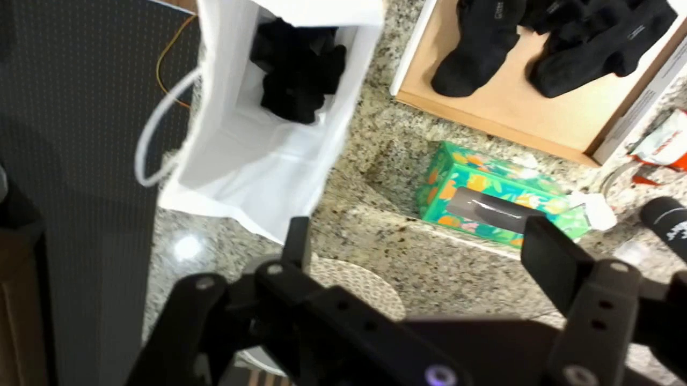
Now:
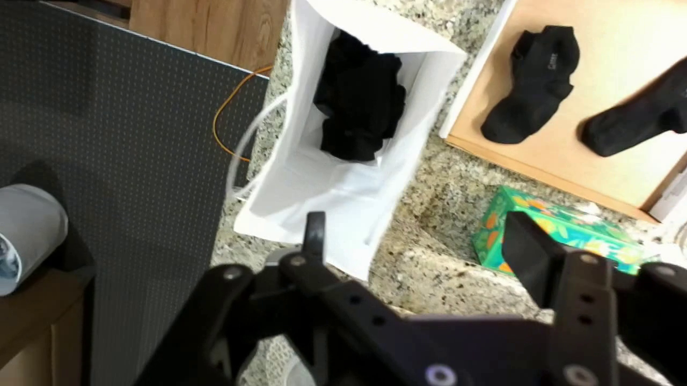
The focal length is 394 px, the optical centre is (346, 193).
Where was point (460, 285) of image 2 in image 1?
[402, 239]
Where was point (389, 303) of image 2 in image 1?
[336, 258]
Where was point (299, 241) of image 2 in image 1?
[231, 213]
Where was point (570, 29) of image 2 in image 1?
out of view
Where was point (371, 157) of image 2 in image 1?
[311, 118]
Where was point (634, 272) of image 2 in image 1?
[560, 221]
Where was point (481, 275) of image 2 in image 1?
[421, 229]
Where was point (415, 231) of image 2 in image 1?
[361, 187]
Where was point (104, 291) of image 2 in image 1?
[57, 248]
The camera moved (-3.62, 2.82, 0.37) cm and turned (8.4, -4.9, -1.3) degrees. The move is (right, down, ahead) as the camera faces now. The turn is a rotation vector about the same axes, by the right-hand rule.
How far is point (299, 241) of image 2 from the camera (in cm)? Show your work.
Match in image 1: (231, 213)
Lens distortion: small
With the camera's turn undone = (231, 213) rotated by (-8.4, 4.9, 1.3) degrees = (264, 268)
Parallax in x = 264 - 299 = -35 px
Pixels from centre = 264 - 346 = -82 px
Depth = (focal length × move right - pixels from centre × move ahead) / parallax = (394 × (-3.62) - (-82) × 0.37) / (-35) = (-1426.28 - (-30.34)) / (-35) = -1395.94 / (-35) = 39.9 cm
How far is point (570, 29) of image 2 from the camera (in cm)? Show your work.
Match in image 1: out of view, so can't triangulate
Depth ≈ 56.7 cm
